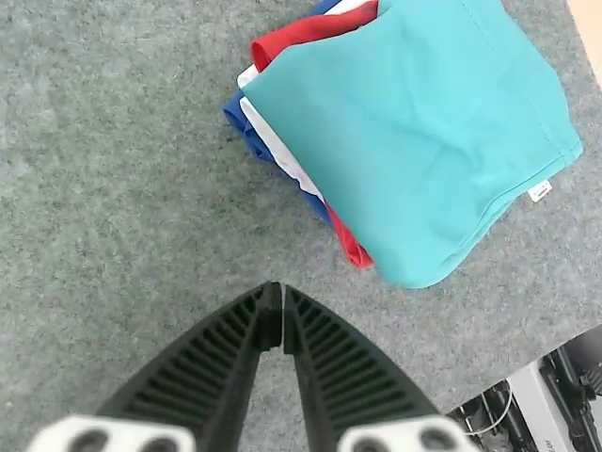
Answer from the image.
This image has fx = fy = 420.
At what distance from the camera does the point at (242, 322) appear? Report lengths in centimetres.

~12 cm

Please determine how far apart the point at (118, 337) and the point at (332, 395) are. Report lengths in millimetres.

~198 mm

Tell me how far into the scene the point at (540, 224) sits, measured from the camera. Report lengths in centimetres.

~34 cm

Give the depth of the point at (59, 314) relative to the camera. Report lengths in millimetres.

~242 mm

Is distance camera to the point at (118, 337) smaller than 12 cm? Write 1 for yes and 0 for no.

0

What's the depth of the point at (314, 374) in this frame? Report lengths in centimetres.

~10 cm

